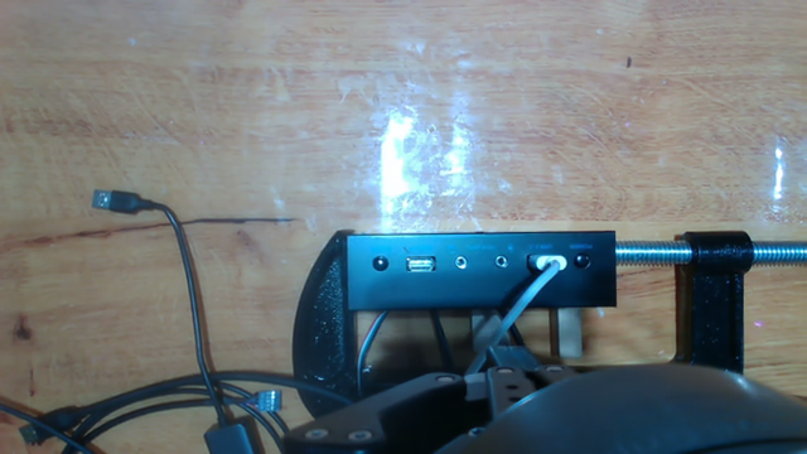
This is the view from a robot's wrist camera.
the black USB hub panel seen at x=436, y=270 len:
14.6 centimeters.
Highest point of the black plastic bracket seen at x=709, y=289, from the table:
2.8 centimeters.
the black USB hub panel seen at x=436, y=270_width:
4.0 centimeters.
